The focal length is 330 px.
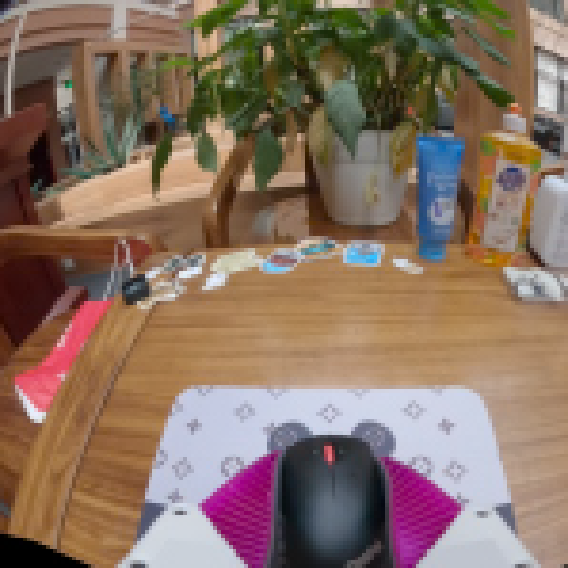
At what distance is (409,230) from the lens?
815mm

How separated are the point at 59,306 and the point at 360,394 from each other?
165.0cm

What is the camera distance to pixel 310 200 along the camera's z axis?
1096mm

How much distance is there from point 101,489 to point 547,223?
1.924 ft

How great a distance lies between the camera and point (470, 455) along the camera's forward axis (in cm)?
18.4

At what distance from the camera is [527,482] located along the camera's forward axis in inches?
6.04

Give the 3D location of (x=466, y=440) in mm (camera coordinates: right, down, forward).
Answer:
(130, 110, 194)

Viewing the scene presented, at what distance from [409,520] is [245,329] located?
0.879ft

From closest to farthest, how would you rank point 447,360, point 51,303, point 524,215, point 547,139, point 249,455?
point 249,455 → point 447,360 → point 524,215 → point 51,303 → point 547,139

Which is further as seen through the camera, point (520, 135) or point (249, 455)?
point (520, 135)

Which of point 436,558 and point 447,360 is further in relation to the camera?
point 447,360

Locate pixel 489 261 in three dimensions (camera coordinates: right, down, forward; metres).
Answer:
(0.268, -0.039, 0.381)

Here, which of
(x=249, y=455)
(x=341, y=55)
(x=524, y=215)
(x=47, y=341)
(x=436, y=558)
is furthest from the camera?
(x=47, y=341)

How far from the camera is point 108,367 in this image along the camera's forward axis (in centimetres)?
30.8

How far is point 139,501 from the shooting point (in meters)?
0.19

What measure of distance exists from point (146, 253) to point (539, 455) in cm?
69.3

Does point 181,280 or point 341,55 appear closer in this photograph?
point 181,280

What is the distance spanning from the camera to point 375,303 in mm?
344

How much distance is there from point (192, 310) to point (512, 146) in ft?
1.37

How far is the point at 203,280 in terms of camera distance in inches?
16.78

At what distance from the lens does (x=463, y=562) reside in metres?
0.05

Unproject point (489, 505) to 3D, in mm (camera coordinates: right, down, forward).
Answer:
(130, 139, 148)

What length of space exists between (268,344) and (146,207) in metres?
1.48
